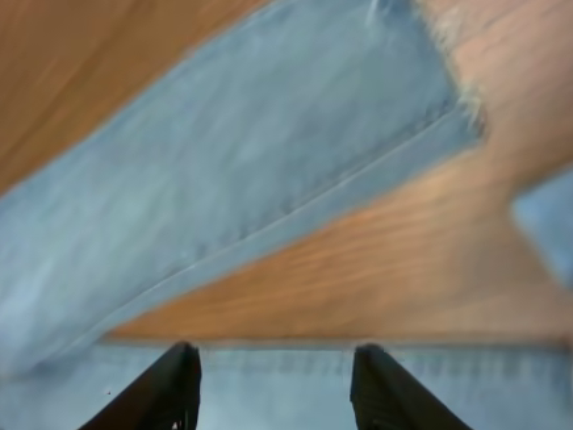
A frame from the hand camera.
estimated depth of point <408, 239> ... 27.7 cm
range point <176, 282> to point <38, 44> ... 26.4 cm
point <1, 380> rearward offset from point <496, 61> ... 43.8 cm
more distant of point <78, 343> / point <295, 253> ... point <78, 343>
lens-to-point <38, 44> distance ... 39.7 cm
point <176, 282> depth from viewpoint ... 39.7 cm
